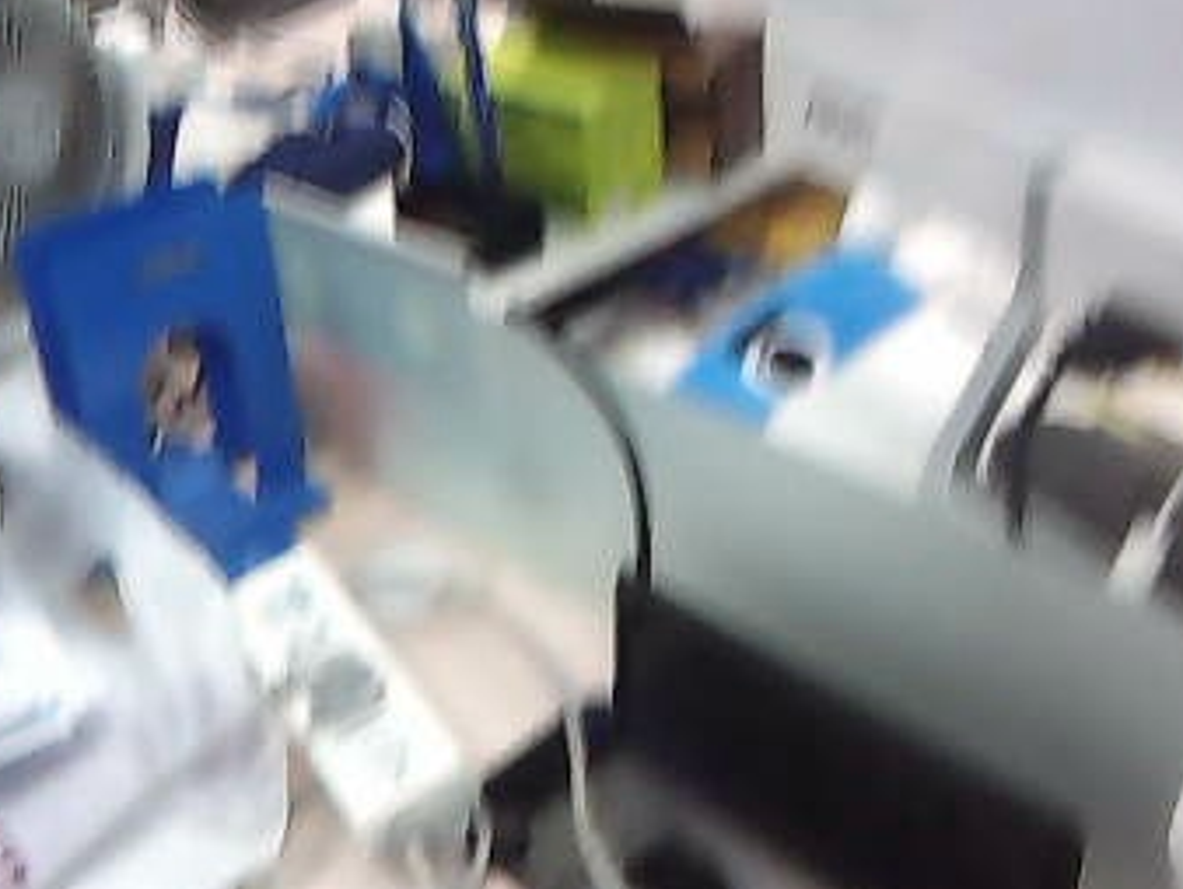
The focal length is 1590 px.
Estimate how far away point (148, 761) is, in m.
0.749
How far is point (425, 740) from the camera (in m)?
0.716
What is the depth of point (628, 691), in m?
0.746
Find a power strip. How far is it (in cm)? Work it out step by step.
Position in the image: (376, 740)
Edge pixels: (297, 740), (403, 673)
Span in pixels = √((403 - 297)² + (740 - 673)²) = 125 px
Physical span ≈ 5.9 cm
Distance = focal length · physical span / span in pixels = 1590 · 5.9 / 125 = 75.0 cm
